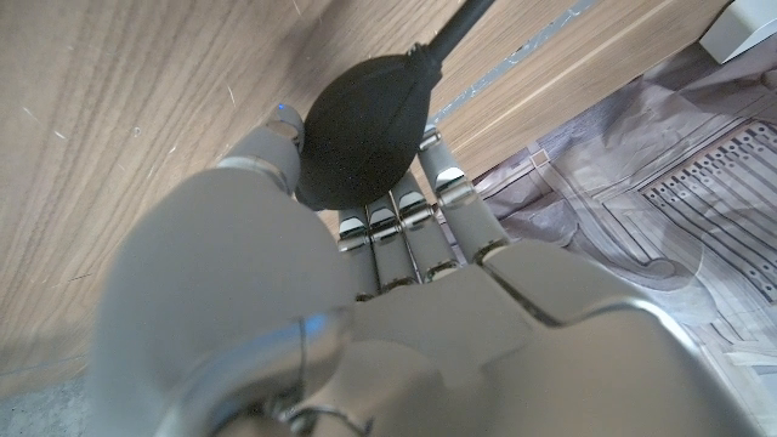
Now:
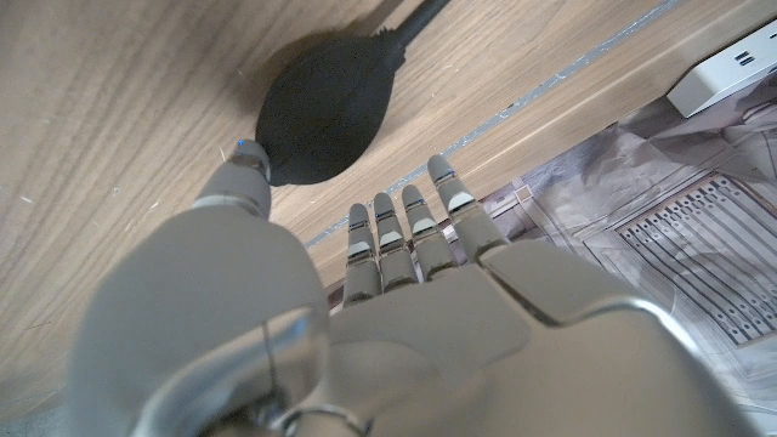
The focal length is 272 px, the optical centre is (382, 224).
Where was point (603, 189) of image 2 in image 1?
[626, 149]
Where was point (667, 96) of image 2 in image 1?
[699, 42]
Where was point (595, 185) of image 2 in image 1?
[617, 145]
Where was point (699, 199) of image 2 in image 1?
[733, 151]
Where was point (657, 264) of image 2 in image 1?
[683, 223]
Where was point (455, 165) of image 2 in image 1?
[465, 121]
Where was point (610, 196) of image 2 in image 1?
[633, 155]
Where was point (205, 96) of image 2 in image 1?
[211, 24]
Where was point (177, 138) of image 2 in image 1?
[188, 73]
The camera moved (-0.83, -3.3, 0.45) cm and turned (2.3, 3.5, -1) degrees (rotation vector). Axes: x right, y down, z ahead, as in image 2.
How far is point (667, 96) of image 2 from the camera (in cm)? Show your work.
In image 1: (699, 42)
Lens distortion: small, but non-square pixels can throw off triangulation
Estimated depth ~ 42.3 cm
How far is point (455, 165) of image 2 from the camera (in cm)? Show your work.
In image 1: (465, 121)
Lens distortion: small, but non-square pixels can throw off triangulation
Estimated depth ~ 33.7 cm
